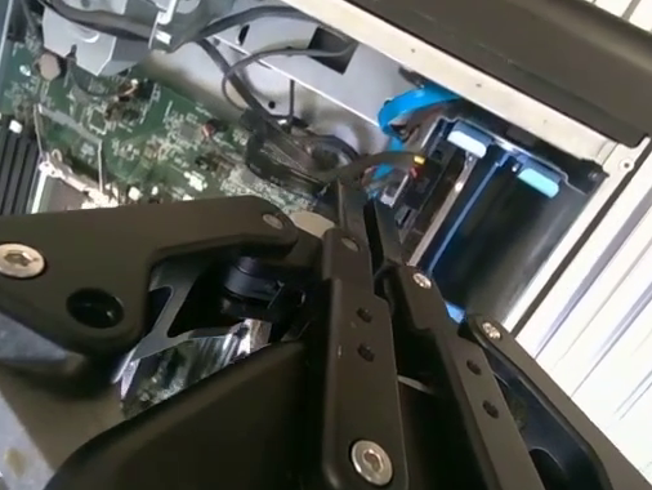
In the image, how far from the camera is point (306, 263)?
0.369ft

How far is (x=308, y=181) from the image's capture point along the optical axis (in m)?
0.372

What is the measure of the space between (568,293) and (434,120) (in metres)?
0.227

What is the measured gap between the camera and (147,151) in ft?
1.317

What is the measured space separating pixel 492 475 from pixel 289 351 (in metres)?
0.037

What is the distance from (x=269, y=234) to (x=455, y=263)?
11.02 inches

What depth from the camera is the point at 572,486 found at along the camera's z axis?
0.092m

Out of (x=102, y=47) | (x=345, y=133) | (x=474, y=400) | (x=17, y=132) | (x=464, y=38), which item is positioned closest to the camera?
(x=474, y=400)

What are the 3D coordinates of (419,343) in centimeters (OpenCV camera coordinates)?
(1.9, 2.0, 10.5)

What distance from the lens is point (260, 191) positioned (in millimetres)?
386

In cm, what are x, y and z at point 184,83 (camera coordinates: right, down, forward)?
(-10.8, -12.4, 39.0)

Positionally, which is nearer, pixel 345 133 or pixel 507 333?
pixel 507 333

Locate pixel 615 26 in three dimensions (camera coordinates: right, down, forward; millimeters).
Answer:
(102, -77, 174)

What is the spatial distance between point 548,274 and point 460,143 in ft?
0.208

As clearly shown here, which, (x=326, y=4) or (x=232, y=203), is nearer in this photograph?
(x=232, y=203)

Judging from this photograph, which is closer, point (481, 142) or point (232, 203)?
point (232, 203)

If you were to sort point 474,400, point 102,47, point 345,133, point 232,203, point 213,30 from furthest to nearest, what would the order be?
point 345,133 > point 102,47 > point 213,30 > point 232,203 > point 474,400

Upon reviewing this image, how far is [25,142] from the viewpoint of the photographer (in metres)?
0.425

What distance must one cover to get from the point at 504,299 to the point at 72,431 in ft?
0.704

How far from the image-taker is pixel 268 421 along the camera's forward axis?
7.4 cm

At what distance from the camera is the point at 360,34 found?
19.4 cm

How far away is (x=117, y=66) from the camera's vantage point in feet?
1.031

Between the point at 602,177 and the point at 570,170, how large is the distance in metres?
0.013
